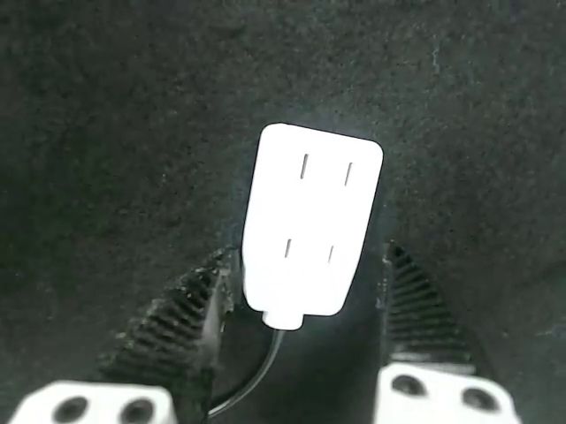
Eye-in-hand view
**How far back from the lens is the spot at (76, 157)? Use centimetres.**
approx. 11.3 centimetres

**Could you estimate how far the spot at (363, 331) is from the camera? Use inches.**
approx. 5.2 inches

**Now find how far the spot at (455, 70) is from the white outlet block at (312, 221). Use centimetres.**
approx. 6.4 centimetres

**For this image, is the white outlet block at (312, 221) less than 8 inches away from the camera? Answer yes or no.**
yes

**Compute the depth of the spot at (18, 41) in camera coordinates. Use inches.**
approx. 4.2 inches

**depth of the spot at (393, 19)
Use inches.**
approx. 4.6 inches

